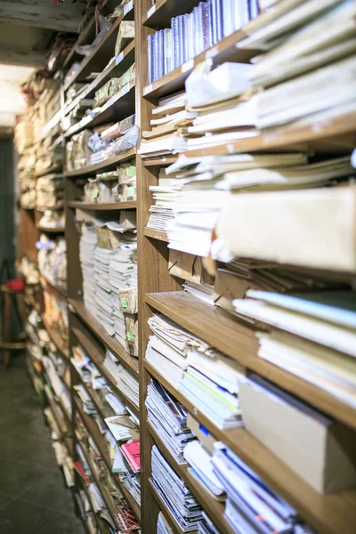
(1) Next: overall length of the stack of paper located at column 88, row 265. Answer in m. Answer in JSON.
Solution: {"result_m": 0.46}
(2) how long the stack of books located at column 174, row 492 in real life
Answer in m. Answer in JSON.
Solution: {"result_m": 0.31}
(3) how far is it the stack of paper located at column 88, row 265 to the stack of books located at column 174, row 492
Answer in m. Answer in JSON.
Solution: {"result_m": 1.48}
(4) How far off is the stack of books located at column 174, row 492 from whoever took this picture (m)? Answer in JSON.
Solution: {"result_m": 2.29}
